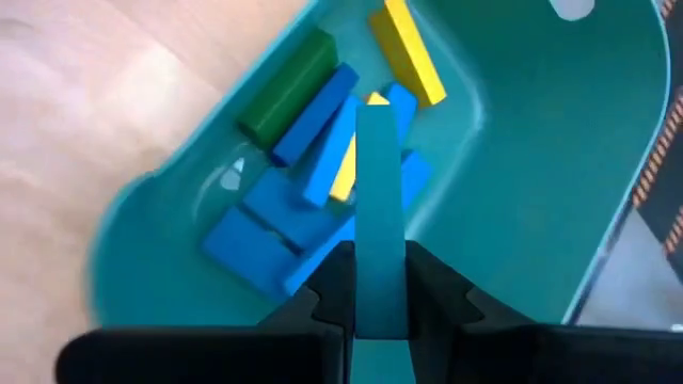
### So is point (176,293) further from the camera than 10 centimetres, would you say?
yes

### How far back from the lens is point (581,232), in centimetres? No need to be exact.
19 centimetres

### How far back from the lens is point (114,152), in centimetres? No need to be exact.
19 centimetres

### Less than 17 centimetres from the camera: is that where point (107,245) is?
yes

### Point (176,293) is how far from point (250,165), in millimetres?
85 millimetres

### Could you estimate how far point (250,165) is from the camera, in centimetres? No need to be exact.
22 centimetres

